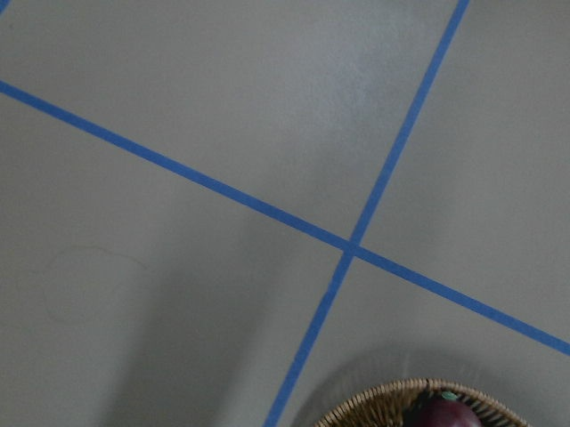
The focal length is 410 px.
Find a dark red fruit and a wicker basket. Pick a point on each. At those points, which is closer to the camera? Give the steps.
Dark red fruit: at (440, 413), depth ≈ 29.1 cm
Wicker basket: at (380, 406), depth ≈ 32.1 cm
Compare the depths: 29.1 < 32.1
Closer: dark red fruit
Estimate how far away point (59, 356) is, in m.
0.341
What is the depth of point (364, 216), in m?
0.373
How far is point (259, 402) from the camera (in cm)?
34.2
